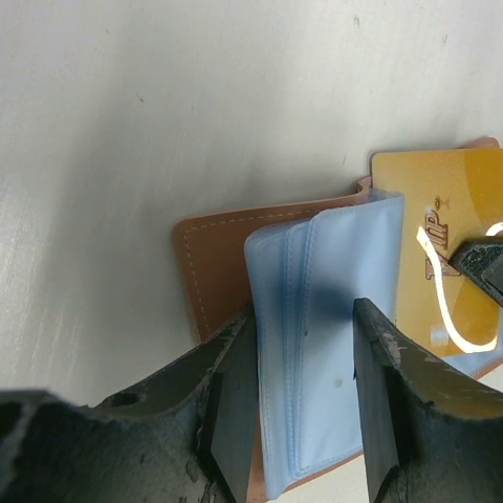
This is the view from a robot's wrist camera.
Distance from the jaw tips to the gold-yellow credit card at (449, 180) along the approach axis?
Roughly 5.4 cm
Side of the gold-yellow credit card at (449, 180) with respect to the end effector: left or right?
Right
